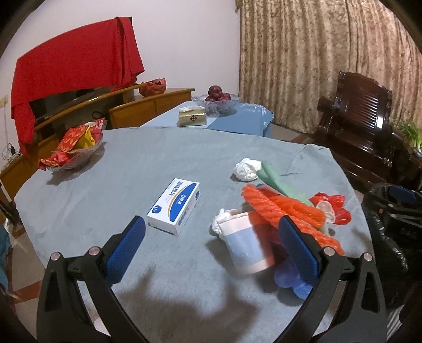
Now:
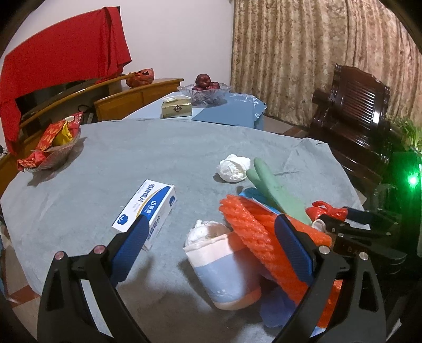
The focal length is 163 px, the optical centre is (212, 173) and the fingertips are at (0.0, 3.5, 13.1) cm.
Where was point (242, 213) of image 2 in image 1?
[259, 195]
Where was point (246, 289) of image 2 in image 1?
[263, 255]
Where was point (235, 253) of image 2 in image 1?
[254, 227]
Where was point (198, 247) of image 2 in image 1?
[228, 219]
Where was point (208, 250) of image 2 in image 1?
[235, 222]
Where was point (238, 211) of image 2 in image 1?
[256, 193]
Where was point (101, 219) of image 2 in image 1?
[132, 212]
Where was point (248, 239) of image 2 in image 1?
[264, 211]
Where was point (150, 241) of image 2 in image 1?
[180, 227]
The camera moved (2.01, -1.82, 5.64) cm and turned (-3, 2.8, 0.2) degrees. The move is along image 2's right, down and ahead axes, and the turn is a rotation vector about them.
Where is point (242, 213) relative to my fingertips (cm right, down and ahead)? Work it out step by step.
In image 1: (259, 195)
Lens distortion: small
With the camera's turn undone = (259, 195) rotated by (3, -2.8, -0.2) degrees = (250, 186)
Shift in y = 186 - 213 = -27 px
Pixels from centre = 186 - 173 = 13 px
Depth = (focal length * move down - pixels from centre * move ahead) / shift = (163 * (-1.82) - 13 * 5.64) / (-27) = (-296.66 - 73.32) / (-27) = -369.98 / (-27) = 13.7 cm
Right of the camera: about 2.6 cm
Down from the camera: about 3.5 cm
From the fingertips = (right, down, depth) - fingertips = (2.6, 3.5, 13.7) - (0.0, 3.5, 13.1) = (2.6, 0.0, 0.6) cm
If I closed now, would that point be between the fingertips? maybe
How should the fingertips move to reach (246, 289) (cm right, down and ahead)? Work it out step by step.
In image 1: (263, 255)
Lens distortion: too large to triangulate
Depth by eye: about 11.4 cm
Right of the camera: about 3.0 cm
Down from the camera: about 10.2 cm
From the fingertips = (right, down, depth) - fingertips = (3.0, 10.2, 11.4) - (0.0, 3.5, 13.1) = (3.0, 6.7, -1.7) cm
If I closed now, would that point be between the fingertips? no
